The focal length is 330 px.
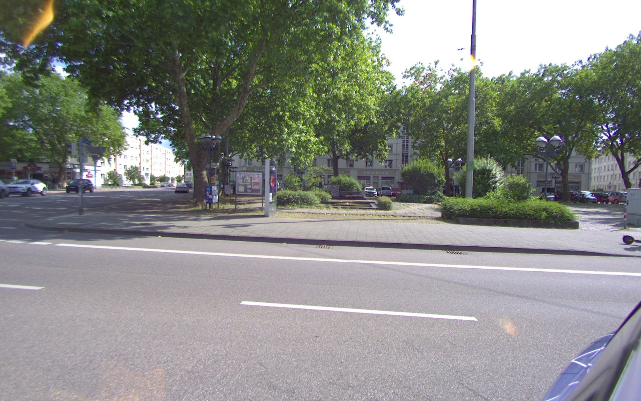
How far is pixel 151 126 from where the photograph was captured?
37.4 m

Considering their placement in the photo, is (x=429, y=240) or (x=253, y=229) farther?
(x=253, y=229)

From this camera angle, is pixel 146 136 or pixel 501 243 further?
pixel 146 136

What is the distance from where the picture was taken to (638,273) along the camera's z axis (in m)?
6.55

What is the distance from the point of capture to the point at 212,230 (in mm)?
10559

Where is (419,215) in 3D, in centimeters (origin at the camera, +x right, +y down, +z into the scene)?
(517, 91, 1653)

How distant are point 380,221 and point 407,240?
3847mm

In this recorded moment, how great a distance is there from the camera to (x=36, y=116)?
157 feet

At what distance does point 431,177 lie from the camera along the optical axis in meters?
29.9

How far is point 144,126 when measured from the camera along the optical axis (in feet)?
117

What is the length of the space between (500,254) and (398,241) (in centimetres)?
252

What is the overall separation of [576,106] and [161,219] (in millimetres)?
44477

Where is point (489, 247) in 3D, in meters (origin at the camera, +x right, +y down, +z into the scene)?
(4.68, 1.33, 8.94)

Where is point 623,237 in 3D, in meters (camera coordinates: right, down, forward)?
(10.11, 1.27, 10.91)

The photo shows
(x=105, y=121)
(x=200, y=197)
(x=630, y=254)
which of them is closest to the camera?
(x=630, y=254)

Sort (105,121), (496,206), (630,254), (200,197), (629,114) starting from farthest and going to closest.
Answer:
(105,121) → (629,114) → (200,197) → (496,206) → (630,254)

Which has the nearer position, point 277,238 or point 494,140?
point 277,238

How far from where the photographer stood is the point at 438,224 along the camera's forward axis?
42.2 feet

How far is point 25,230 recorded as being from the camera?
10248 mm

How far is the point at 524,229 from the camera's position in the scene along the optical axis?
468 inches

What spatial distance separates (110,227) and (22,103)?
55.0 m

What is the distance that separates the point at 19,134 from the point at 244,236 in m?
51.3

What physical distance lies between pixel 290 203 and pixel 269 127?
25.4 ft
